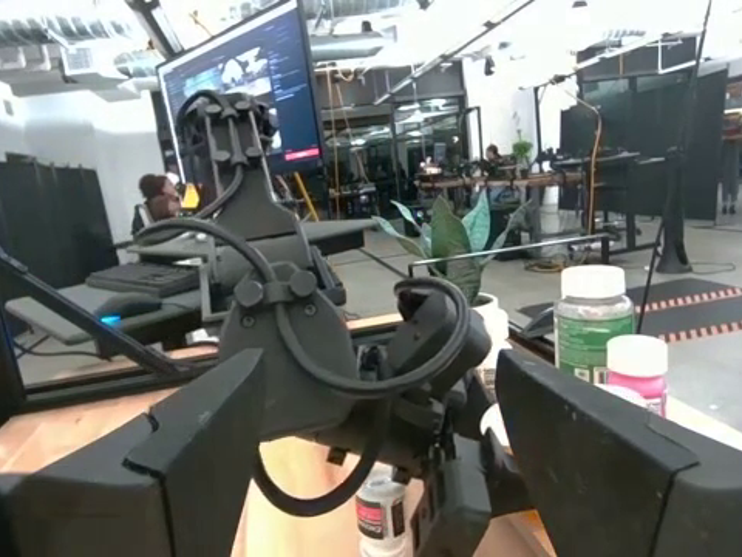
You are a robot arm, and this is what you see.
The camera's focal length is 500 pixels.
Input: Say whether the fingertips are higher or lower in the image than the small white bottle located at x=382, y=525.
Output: higher
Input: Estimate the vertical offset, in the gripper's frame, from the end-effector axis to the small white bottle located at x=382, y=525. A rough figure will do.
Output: down by 21 centimetres
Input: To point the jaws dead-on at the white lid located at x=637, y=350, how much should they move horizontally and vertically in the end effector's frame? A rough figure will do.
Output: right by 20 centimetres, then down by 11 centimetres
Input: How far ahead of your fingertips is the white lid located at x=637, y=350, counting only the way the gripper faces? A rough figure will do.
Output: 21 centimetres
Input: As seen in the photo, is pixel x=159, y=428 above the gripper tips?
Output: no
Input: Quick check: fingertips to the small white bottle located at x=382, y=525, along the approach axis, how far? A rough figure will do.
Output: 15 centimetres
